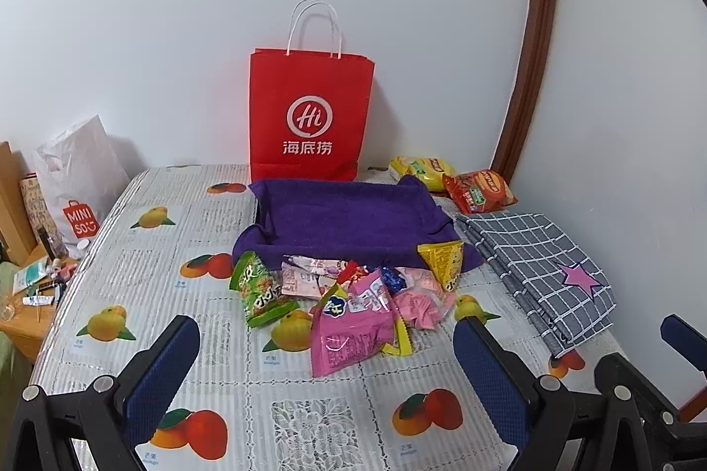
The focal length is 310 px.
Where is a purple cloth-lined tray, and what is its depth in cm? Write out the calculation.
Pixel: (369, 223)
Endpoints: (254, 223), (451, 222)
Apparent size = √((451 - 254)² + (223 - 222)²) = 197 px
Physical size ≈ 33.6 cm
Distance from the camera = focal length · physical size / apparent size = 310 · 33.6 / 197 = 52.9 cm
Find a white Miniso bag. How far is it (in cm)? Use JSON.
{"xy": [80, 174], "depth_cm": 47.2}
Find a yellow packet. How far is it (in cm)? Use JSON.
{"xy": [430, 170], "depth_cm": 67.1}
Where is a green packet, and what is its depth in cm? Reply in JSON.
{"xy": [264, 304], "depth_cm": 34.4}
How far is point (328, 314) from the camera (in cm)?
30.5
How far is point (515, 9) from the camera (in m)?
0.52
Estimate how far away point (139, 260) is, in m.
0.40
